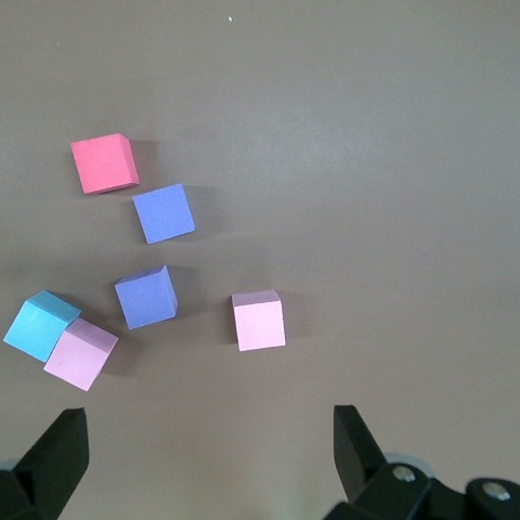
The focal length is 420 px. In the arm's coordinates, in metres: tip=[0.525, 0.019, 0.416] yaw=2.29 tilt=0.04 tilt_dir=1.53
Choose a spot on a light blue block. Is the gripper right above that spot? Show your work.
Light blue block: pixel (42, 320)
Spot straight below the gripper: (218, 260)
Error right in the picture ≈ -0.221 m
Error up in the picture ≈ -0.063 m
Picture right, in the arm's axes = (cos(yaw), sin(yaw)) = (cos(2.29), sin(2.29)) = (-0.659, 0.752)
Picture up, in the arm's axes = (-sin(yaw), cos(yaw)) = (-0.752, -0.659)
Move = error right · picture right + error up · picture up = -0.221 · (-0.659, 0.752) + (-0.063) · (-0.752, -0.659) = (0.193, -0.125) m
Target = tip + move = (0.525, 0.019) + (0.193, -0.125) = (0.718, -0.106) m
Length of the move = √(0.193² + (-0.125)²) = 0.230 m
Lined up (within 0.02 m)? 0.230 ≥ 0.02, so no
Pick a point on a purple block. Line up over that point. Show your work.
Purple block: pixel (259, 316)
Spot straight below the gripper: (218, 260)
Error right in the picture ≈ 0.051 m
Error up in the picture ≈ -0.065 m
Picture right, in the arm's axes = (cos(yaw), sin(yaw)) = (cos(2.29), sin(2.29)) = (-0.659, 0.752)
Picture up, in the arm's axes = (-sin(yaw), cos(yaw)) = (-0.752, -0.659)
Move = error right · picture right + error up · picture up = 0.051 · (-0.659, 0.752) + (-0.065) · (-0.752, -0.659) = (0.015, 0.081) m
Target = tip + move = (0.525, 0.019) + (0.015, 0.081) = (0.540, 0.100) m
Length of the move = √(0.015² + 0.081²) = 0.082 m
Lined up to begin with (within 0.02 m)? 0.082 ≥ 0.02, so no
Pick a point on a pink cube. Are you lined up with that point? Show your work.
Pink cube: pixel (104, 161)
Spot straight below the gripper: (218, 260)
Error right in the picture ≈ -0.132 m
Error up in the picture ≈ 0.130 m
Picture right, in the arm's axes = (cos(yaw), sin(yaw)) = (cos(2.29), sin(2.29)) = (-0.659, 0.752)
Picture up, in the arm's axes = (-sin(yaw), cos(yaw)) = (-0.752, -0.659)
Move = error right · picture right + error up · picture up = -0.132 · (-0.659, 0.752) + 0.130 · (-0.752, -0.659) = (-0.011, -0.185) m
Target = tip + move = (0.525, 0.019) + (-0.011, -0.185) = (0.514, -0.166) m
Length of the move = √((-0.011)² + (-0.185)²) = 0.185 m
Lined up (within 0.02 m)? 0.185 ≥ 0.02, so no
